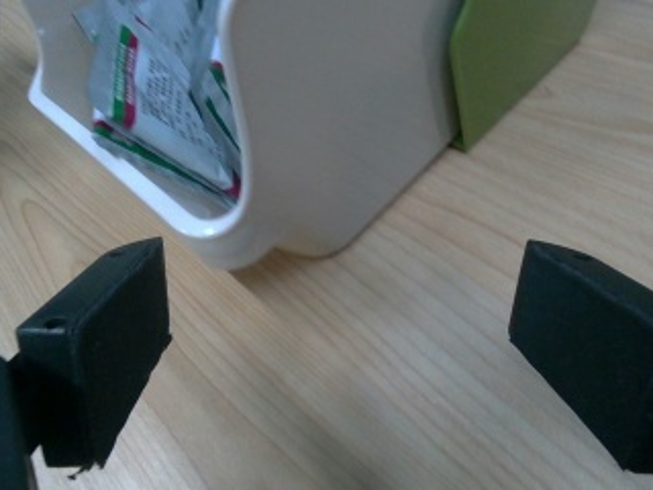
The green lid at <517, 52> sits 190 millimetres from the camera.
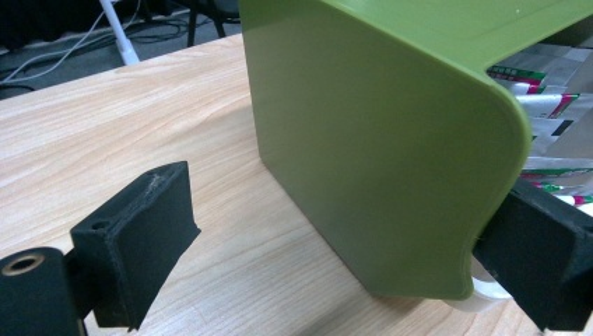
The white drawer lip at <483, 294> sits 96 millimetres from the camera.
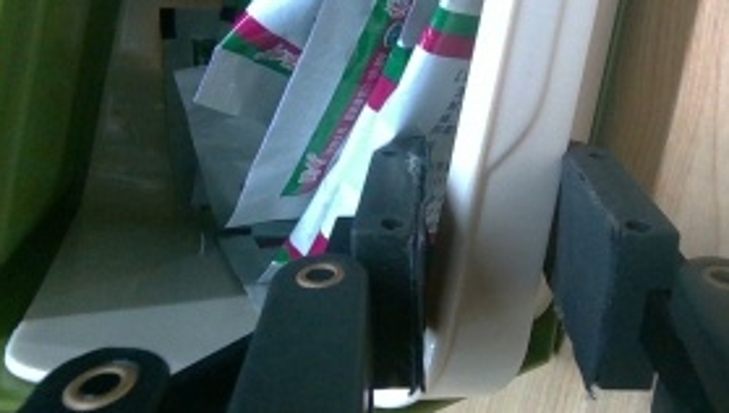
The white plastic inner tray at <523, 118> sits 78 millimetres from the camera.
